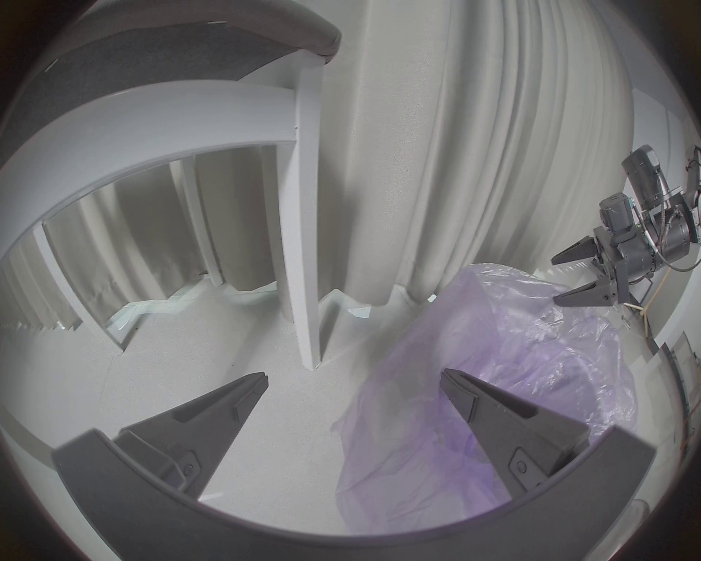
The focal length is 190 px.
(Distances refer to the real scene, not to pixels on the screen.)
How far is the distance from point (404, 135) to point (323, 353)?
42.6cm

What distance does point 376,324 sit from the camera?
0.445 metres

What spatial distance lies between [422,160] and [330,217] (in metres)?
0.201

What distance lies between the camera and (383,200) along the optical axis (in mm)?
327

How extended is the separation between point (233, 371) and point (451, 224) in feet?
1.713

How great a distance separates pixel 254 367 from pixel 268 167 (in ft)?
1.145

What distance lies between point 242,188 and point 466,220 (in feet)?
1.469

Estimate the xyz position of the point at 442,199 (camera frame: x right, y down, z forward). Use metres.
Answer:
(0.186, -0.164, 0.340)

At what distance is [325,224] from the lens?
369 mm

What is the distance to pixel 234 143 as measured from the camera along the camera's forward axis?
86 millimetres

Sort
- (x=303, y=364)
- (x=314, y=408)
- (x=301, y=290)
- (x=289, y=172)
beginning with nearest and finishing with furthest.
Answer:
(x=289, y=172) < (x=301, y=290) < (x=314, y=408) < (x=303, y=364)

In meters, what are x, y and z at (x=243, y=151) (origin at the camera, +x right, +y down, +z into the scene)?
(-0.189, -0.230, 0.268)

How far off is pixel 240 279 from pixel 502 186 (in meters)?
0.625

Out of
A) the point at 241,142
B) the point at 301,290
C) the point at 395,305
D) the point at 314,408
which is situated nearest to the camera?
the point at 241,142

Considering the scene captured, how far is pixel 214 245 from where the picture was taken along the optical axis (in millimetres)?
388

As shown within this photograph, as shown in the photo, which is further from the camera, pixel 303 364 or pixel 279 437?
pixel 303 364

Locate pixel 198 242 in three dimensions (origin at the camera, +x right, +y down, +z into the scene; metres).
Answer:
(-0.371, -0.093, 0.381)

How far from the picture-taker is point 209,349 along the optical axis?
33.8 cm

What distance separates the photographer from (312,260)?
19.8 cm

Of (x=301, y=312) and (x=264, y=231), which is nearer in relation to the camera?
(x=301, y=312)

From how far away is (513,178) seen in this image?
1.247 feet

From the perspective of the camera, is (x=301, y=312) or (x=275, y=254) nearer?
(x=301, y=312)

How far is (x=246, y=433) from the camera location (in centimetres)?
23.2
